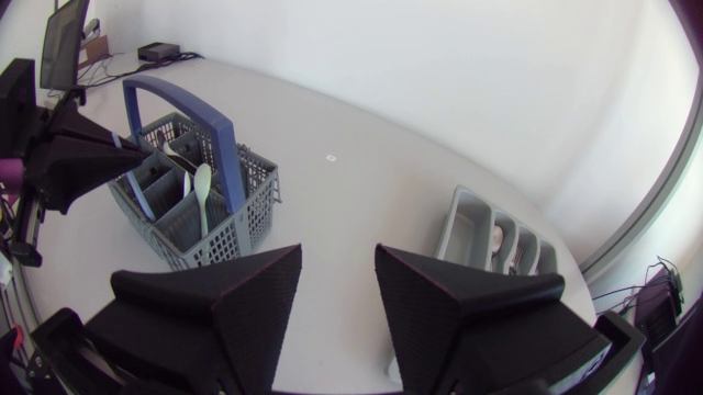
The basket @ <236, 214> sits twenty-two centimetres from the camera.
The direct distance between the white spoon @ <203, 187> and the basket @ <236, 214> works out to five centimetres.
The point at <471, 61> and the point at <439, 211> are thirty-nine centimetres apart.
